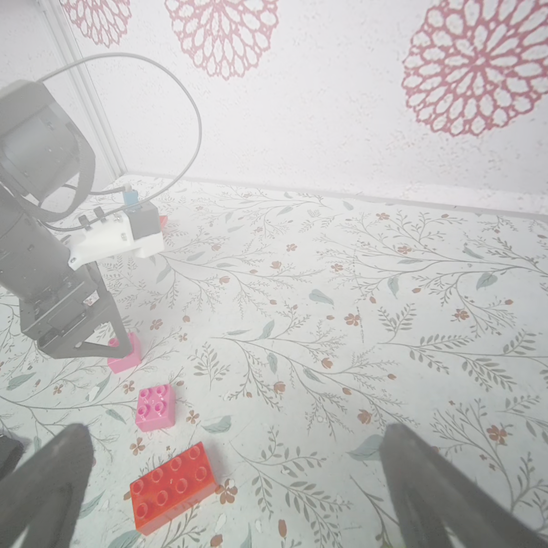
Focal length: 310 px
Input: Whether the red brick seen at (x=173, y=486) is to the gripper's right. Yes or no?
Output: No.
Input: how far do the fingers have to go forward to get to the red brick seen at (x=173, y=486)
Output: 8.1 cm.
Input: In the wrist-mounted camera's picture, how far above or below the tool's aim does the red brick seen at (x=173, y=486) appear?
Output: Down: 16.2 cm.
